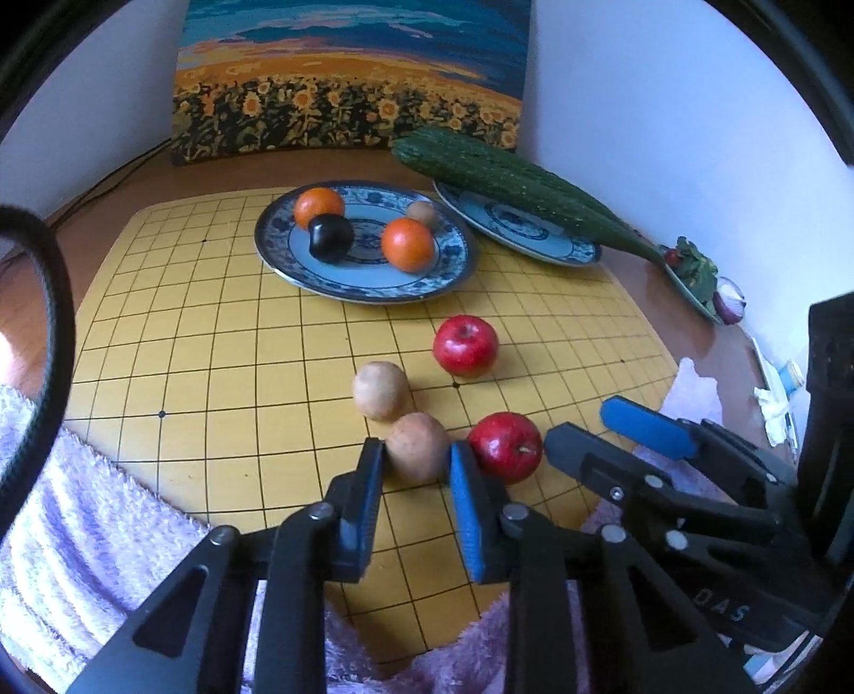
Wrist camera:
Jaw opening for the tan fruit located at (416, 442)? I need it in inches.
Around 0.9 in across.
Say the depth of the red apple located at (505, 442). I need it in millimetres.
It's 110 mm away.
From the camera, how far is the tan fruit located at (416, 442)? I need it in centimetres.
It's roughly 11.1 cm from the lens.
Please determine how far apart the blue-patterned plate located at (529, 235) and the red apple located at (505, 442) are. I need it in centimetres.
23.0 cm
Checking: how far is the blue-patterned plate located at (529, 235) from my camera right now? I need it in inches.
10.7 in.
